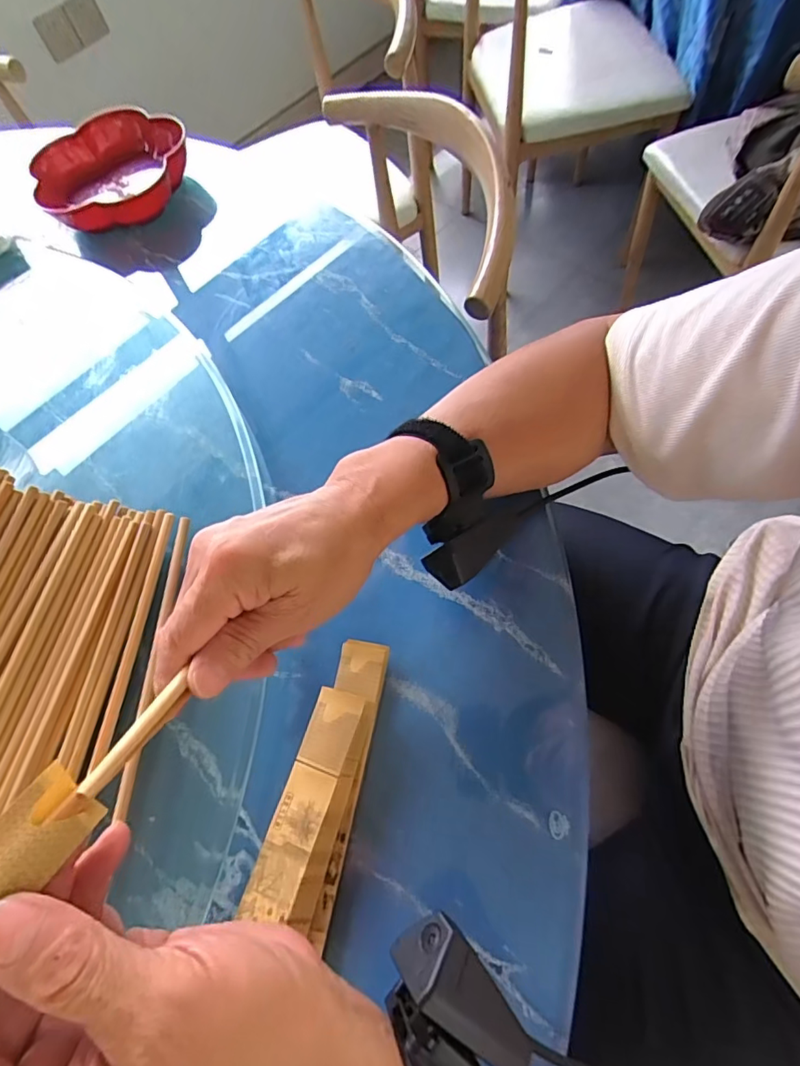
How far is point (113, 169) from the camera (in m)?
0.57
